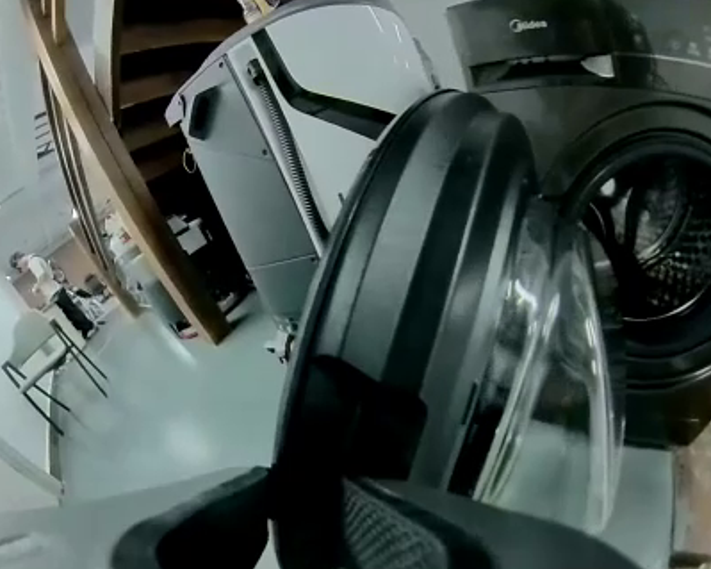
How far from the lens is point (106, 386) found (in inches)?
55.20

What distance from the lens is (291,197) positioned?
67.6 cm

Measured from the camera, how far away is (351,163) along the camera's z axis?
0.607m

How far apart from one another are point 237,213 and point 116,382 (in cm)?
174.2

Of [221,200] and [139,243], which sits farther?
[139,243]

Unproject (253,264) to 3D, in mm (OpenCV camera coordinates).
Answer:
(-331, -72, 856)

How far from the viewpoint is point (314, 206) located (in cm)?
67.3

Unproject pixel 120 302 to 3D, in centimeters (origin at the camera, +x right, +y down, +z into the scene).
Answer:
(-264.6, 8.9, 238.1)

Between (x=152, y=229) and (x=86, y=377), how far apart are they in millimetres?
1921

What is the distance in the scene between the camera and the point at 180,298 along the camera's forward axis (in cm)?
124.1

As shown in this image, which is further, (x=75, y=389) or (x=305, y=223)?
(x=75, y=389)

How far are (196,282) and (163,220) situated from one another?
367mm

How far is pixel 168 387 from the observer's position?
117.0 centimetres

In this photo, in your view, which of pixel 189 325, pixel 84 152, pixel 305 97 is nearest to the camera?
pixel 305 97

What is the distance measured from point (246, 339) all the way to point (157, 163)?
4.117 ft

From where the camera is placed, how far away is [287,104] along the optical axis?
564 mm

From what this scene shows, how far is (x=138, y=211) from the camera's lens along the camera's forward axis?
3.393ft

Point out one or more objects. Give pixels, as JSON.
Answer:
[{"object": "black front-loading washing machine", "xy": [706, 52]}]
